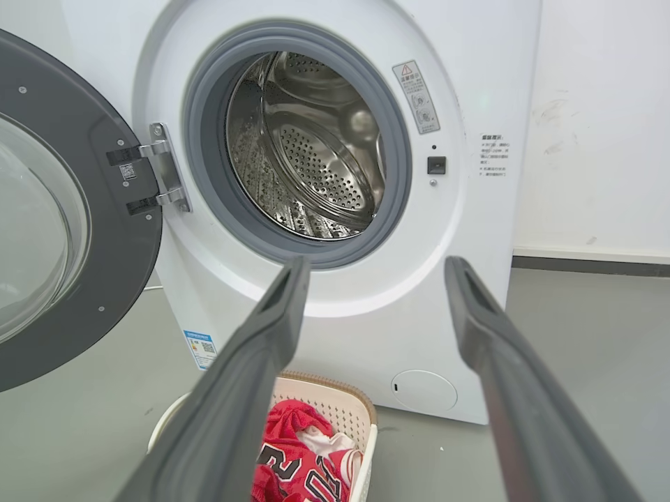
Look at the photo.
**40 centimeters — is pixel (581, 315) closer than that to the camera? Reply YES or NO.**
NO

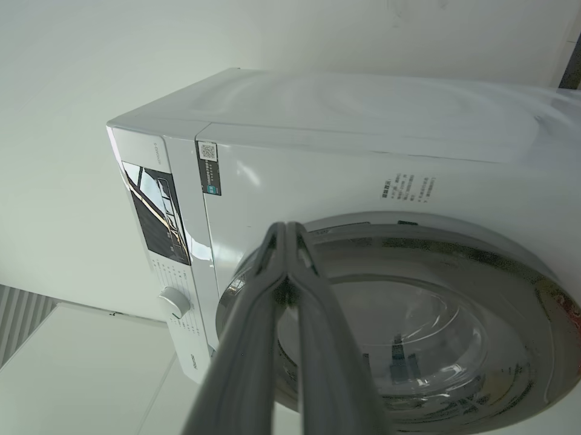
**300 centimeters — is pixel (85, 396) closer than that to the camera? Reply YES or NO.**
YES

